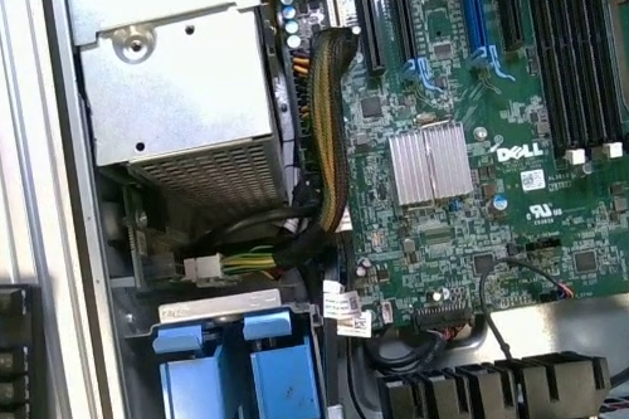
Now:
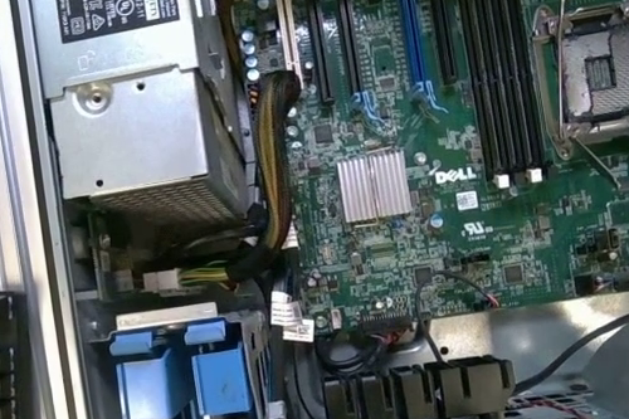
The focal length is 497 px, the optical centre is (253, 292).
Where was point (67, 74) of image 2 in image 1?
[101, 16]
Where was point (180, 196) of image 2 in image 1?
[230, 167]
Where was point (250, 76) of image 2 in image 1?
[291, 43]
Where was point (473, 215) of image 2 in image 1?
[540, 196]
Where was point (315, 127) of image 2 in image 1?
[362, 100]
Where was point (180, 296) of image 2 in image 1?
[216, 287]
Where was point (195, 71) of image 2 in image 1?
[256, 10]
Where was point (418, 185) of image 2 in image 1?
[478, 163]
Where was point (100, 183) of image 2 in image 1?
[140, 146]
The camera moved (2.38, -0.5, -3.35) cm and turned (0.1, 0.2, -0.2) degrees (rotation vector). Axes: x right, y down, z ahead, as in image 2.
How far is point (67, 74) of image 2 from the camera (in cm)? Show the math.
Same point in image 1: (101, 16)
Lens distortion: small
With the camera's turn undone = (101, 16) rotated by (-0.1, -0.2, 0.2) degrees = (100, 16)
Parallax in y = 16 - 74 = -58 px
Pixels from centre = 16 - 292 = -276 px
Depth = (focal length * move down - pixels from centre * move ahead) / parallax = (497 * (-0.5) - (-276) * (-3.35)) / (-58) = (-248.5 - 924.6) / (-58) = -1173.1 / (-58) = 20.2 cm
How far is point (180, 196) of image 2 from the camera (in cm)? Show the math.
Same point in image 1: (230, 167)
Lens distortion: small
With the camera's turn undone = (230, 167) rotated by (-0.1, -0.2, 0.2) degrees = (229, 168)
Parallax in x = 229 - 180 = 49 px
Pixels from centre = 229 - 253 = -24 px
Depth = (focal length * move right - pixels from centre * move ahead) / parallax = (497 * 2.38 - (-24) * (-3.35)) / 49 = (1182.86 - 80.4) / 49 = 1102.46 / 49 = 22.5 cm
